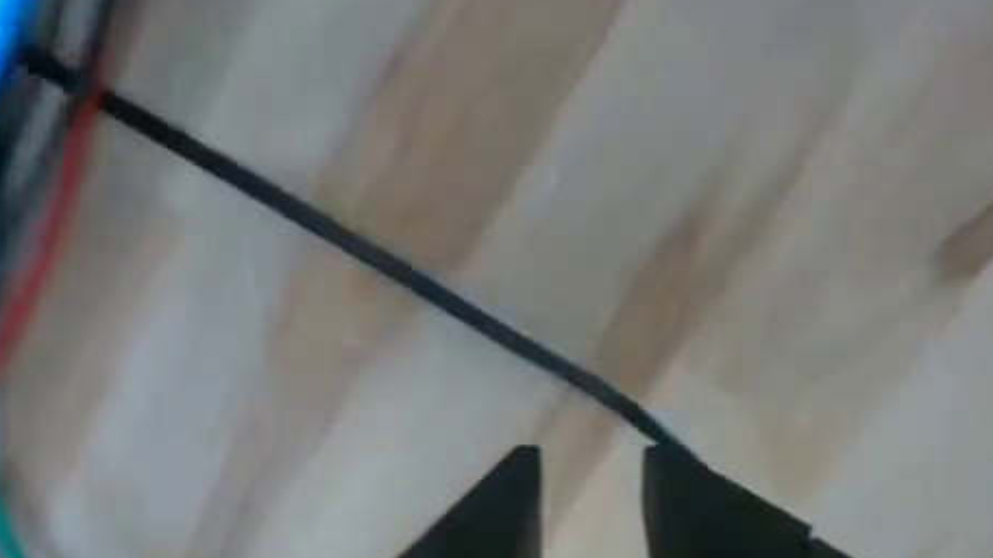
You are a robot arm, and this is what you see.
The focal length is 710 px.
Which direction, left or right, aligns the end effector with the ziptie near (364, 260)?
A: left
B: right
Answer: A
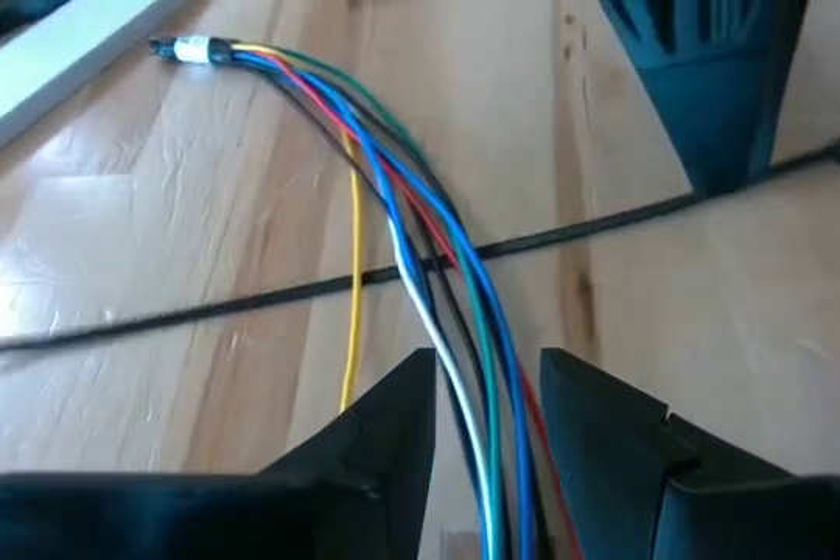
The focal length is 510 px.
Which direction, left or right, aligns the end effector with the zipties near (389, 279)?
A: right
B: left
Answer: B
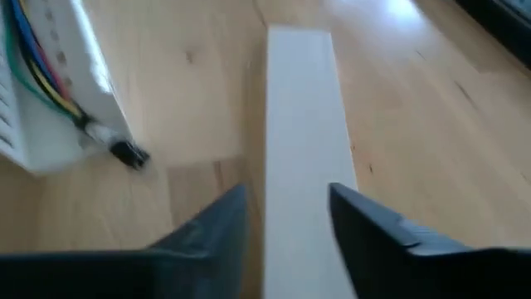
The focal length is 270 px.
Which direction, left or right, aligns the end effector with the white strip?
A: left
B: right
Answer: B
